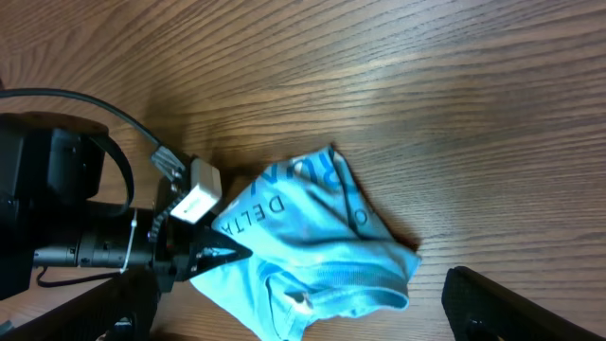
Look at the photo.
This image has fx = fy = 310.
What's the along-axis gap between the gripper tips and the fabric at (329, 269)? Answer in a sentence. -> The remaining forward travel before the fingers are even with the fabric at (329, 269) is 145 millimetres.
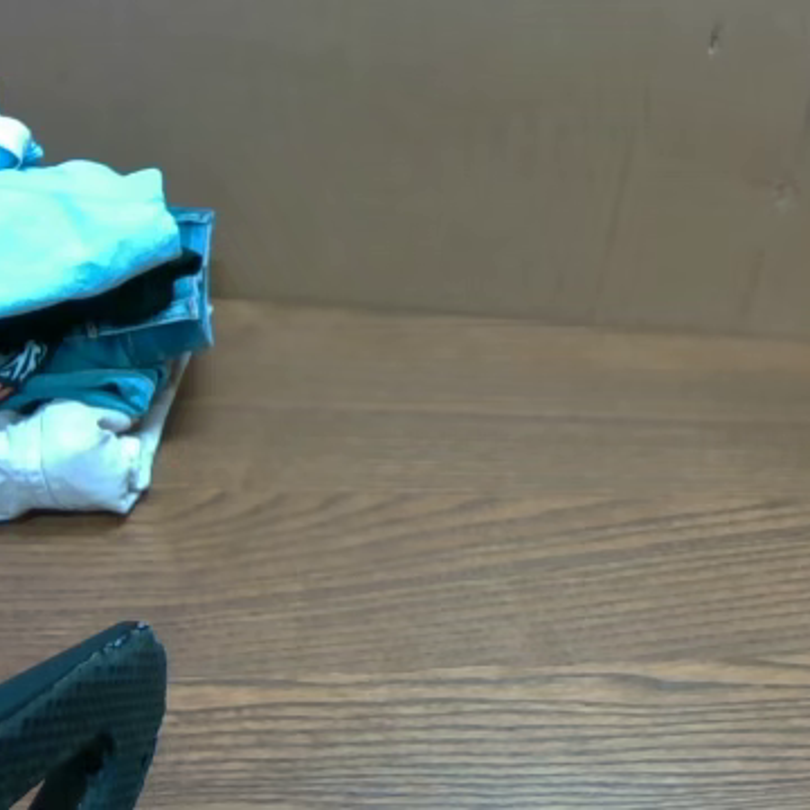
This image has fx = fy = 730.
What's the along-axis gap between the gripper tips and the fabric at (66, 457)? Answer in a sentence. -> The remaining forward travel before the fingers are even with the fabric at (66, 457) is 209 millimetres.
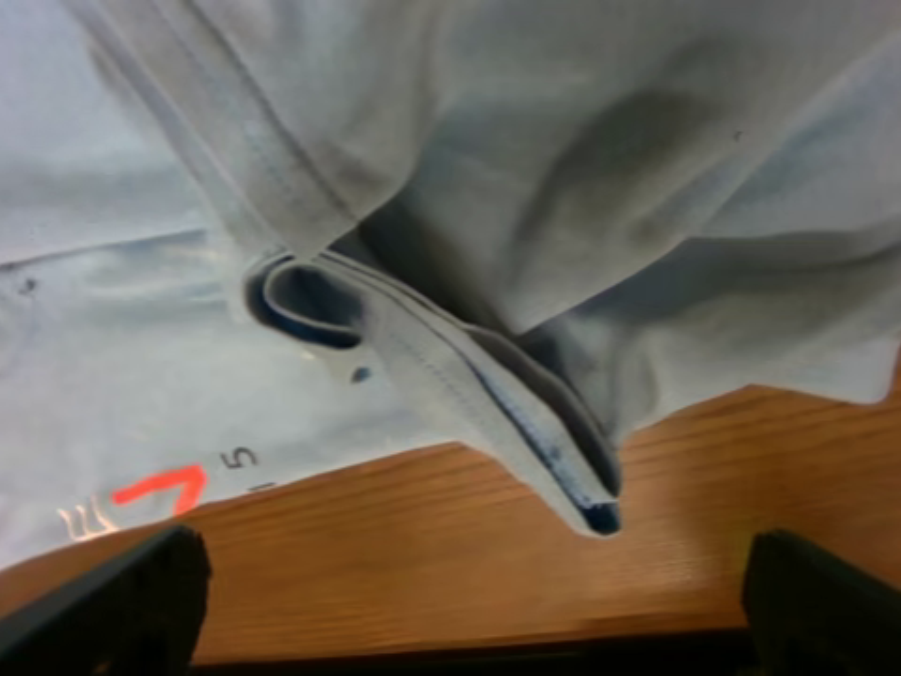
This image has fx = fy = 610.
What's the along-axis gap between the gripper tips and the fabric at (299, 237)? Answer in a sentence. -> The remaining forward travel before the fingers are even with the fabric is 66 millimetres.
